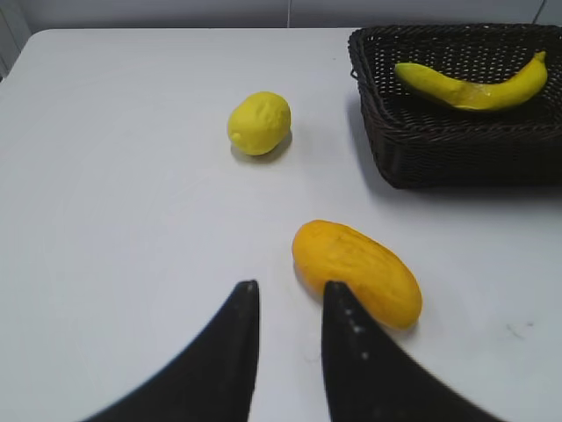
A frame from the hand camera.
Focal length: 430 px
[request] Does the banana seen at column 467, row 96 appear on the right-hand side relative to the gripper?
a: No
b: Yes
[reply] b
[request] How far ahead of the fingertips, in the direction they point, is the banana seen at column 467, row 96?
a: 0.775 metres
b: 0.365 metres
c: 0.172 metres
d: 0.081 metres
[reply] b
[request] How much up or down, in tool terms, separates the jaws' aim from the banana seen at column 467, row 96?
[reply] Up: 0.010 metres.
